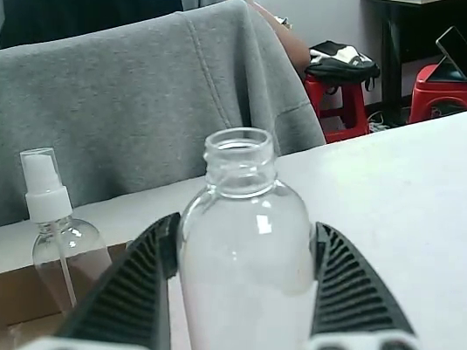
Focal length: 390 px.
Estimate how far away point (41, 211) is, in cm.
24.3
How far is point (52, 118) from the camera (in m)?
0.45
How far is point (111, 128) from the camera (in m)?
0.47
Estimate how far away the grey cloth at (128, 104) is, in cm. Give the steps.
True size: about 19.4 cm
Edges: (110, 30), (149, 188)
Size in the image = sqrt((149 - 110)^2 + (188 - 30)^2) = 163 px
Distance from the camera = focal length * true size / size in the image = 390 * 19.4 / 163 = 46.4 cm
